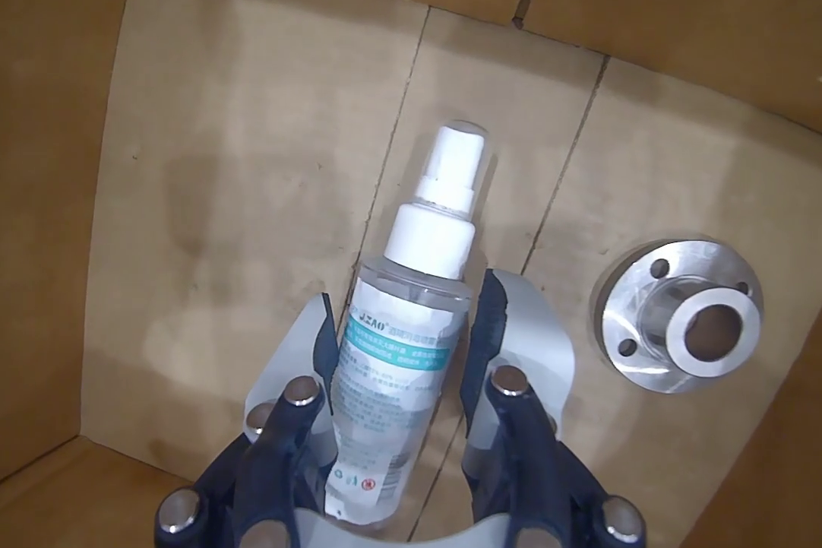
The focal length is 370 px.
required jaw opening for the metal flange at (630, 293) - 6 centimeters
the metal flange at (630, 293) → the spray bottle at (429, 233) length - 8 centimeters
